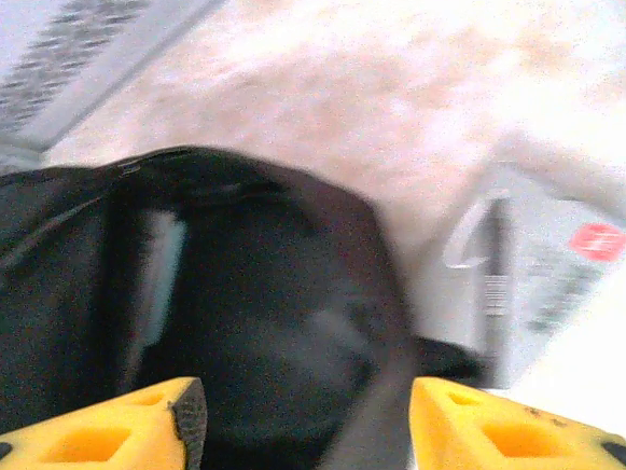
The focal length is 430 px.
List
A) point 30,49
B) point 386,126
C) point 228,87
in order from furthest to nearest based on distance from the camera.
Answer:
1. point 30,49
2. point 228,87
3. point 386,126

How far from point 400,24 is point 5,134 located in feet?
2.369

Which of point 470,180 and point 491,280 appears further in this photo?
point 470,180

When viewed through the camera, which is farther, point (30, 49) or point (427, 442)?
point (30, 49)

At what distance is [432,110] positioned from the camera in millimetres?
323

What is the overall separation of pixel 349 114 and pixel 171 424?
1.079ft

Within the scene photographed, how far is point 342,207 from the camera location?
234 mm

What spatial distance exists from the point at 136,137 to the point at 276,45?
0.254 meters

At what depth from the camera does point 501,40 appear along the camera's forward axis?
0.974ft

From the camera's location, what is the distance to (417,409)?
88 mm

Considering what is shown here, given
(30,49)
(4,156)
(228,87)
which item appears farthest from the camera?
(4,156)

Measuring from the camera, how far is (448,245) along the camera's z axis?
0.274 meters

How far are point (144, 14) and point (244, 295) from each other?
39.5 centimetres

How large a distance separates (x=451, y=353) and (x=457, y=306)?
0.094ft

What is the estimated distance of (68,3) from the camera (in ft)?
1.612

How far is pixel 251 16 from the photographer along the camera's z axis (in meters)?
0.452

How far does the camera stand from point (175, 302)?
1.357 feet

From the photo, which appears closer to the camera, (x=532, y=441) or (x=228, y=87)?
(x=532, y=441)

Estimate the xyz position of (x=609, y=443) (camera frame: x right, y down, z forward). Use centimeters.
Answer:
(4.4, 3.1, 6.3)

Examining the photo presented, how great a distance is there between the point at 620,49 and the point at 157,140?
1.553ft

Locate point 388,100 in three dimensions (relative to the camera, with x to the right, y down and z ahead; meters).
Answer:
(0.061, -0.109, 0.346)

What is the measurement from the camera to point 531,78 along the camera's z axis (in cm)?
28.4

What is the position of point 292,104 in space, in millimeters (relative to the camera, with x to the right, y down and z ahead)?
(-20, -125, 407)
